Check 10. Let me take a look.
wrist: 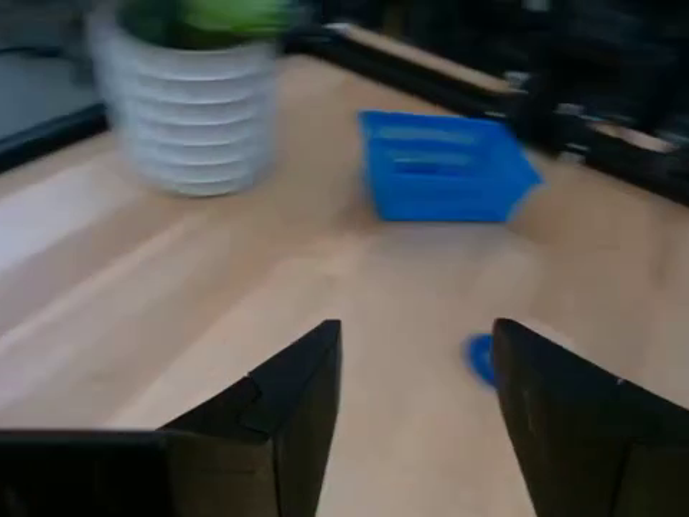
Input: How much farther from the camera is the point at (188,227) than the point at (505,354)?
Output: 29.8 cm.
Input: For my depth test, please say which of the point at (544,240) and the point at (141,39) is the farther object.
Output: The point at (544,240).
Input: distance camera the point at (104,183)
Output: 41.9 cm.
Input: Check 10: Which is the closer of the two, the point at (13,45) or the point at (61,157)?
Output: The point at (61,157).
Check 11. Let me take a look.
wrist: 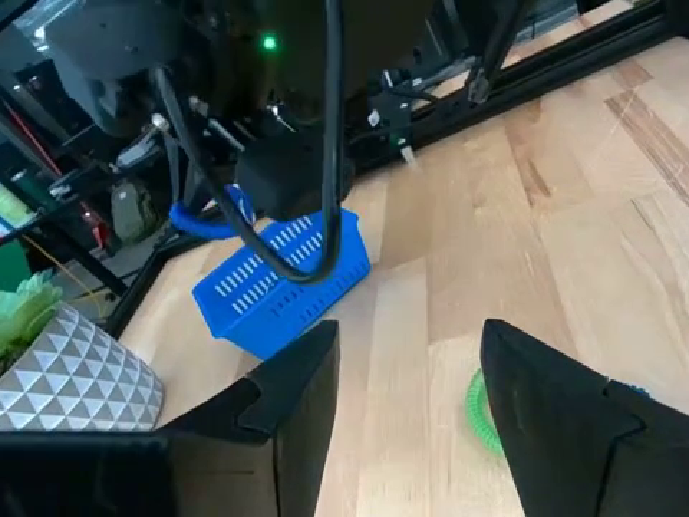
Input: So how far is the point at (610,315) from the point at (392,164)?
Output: 36.4 cm.
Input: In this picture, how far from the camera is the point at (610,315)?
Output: 26.7 cm.
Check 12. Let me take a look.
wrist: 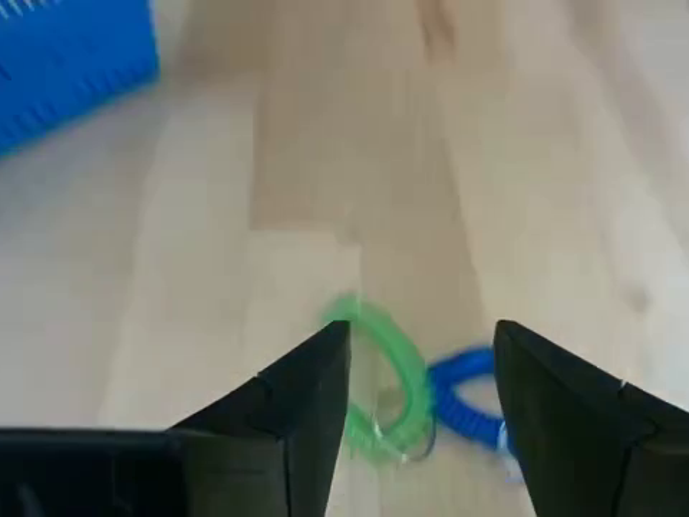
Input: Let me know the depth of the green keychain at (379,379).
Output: 16.9 cm.
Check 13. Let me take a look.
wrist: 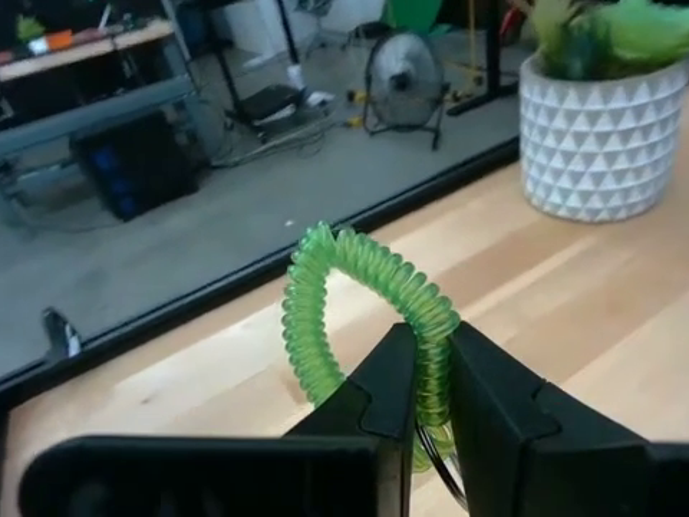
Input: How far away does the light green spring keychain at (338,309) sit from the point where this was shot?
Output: 39.2 cm.
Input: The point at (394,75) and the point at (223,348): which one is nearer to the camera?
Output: The point at (223,348).
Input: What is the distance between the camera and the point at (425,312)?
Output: 10.1 cm.
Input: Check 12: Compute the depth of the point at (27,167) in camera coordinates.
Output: 22.9 cm.
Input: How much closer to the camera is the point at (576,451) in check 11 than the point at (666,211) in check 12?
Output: 14.3 cm.
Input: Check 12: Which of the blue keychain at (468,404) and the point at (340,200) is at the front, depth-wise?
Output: The blue keychain at (468,404).
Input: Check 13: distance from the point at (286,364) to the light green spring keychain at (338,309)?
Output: 6.6 cm.
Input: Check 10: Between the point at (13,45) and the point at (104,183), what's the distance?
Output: 238.7 cm.
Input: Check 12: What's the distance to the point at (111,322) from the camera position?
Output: 18.4 cm.
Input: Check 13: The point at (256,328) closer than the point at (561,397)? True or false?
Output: False.
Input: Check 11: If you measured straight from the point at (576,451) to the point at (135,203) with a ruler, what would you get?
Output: 377.5 cm.
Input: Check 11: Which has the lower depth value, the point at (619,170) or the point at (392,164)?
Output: The point at (619,170).
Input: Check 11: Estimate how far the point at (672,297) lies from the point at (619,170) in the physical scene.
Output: 14.1 cm.
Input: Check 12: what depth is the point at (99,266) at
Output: 19.8 cm.
